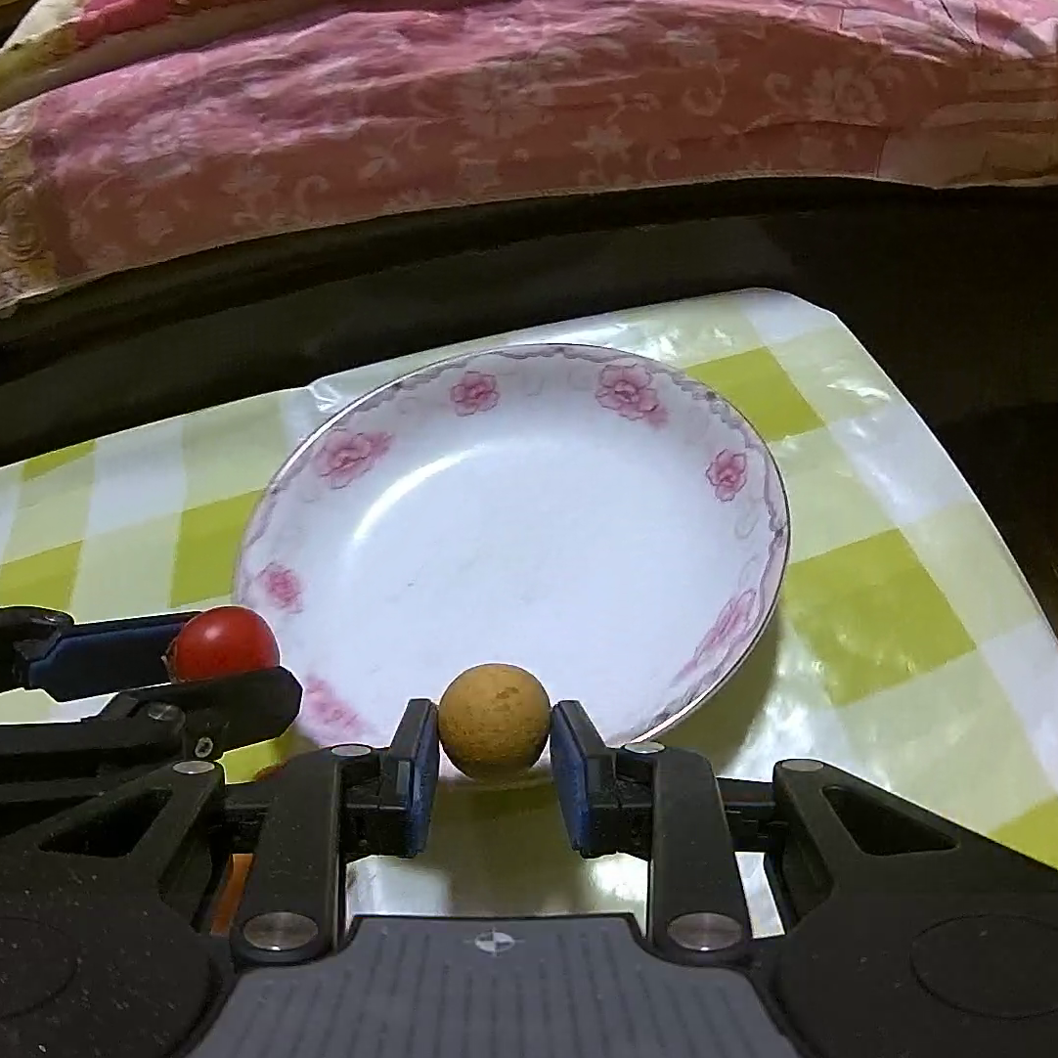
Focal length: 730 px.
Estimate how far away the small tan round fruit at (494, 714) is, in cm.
14.4
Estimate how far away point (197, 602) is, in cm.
26.9
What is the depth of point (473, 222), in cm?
31.0
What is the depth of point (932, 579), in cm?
21.3
